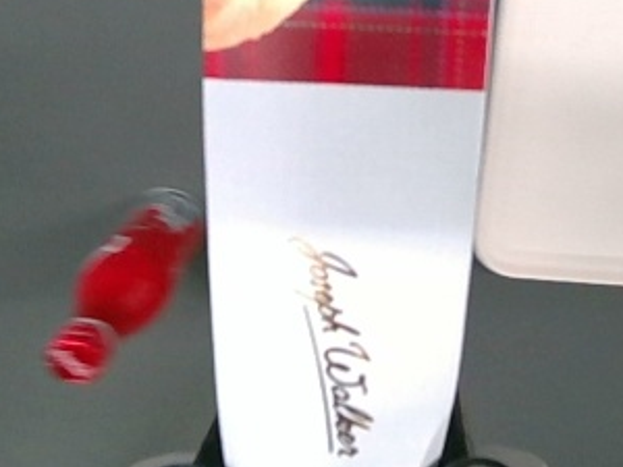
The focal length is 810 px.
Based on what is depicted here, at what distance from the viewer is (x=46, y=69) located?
0.561 m

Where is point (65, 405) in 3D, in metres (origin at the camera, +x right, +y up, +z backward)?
(-0.191, -0.133, -0.674)

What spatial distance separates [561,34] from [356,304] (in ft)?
1.455

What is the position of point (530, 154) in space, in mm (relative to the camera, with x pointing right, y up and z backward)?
(155, 56, -554)

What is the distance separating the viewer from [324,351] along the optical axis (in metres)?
0.133

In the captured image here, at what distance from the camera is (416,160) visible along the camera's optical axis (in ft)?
0.398

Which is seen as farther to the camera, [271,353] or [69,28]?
[69,28]

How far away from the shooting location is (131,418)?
2.211 feet

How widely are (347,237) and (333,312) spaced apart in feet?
0.042

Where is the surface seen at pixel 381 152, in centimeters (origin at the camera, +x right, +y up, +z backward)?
(1.1, 1.2, -12.1)

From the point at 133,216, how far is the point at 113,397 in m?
0.176

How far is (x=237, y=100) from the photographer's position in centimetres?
12.2

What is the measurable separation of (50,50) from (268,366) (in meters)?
0.476

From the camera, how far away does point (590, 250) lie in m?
0.580

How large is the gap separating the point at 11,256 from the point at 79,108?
129 mm

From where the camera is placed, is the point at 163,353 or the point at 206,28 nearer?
the point at 206,28

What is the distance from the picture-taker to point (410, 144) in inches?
4.74

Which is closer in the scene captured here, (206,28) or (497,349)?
(206,28)

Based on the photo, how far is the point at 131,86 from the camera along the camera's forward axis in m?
0.561

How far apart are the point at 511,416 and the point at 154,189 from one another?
327 mm

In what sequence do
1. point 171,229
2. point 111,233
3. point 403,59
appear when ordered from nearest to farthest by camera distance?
point 403,59 → point 171,229 → point 111,233

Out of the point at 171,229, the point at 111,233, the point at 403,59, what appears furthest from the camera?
the point at 111,233

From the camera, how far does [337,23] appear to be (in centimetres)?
11.6
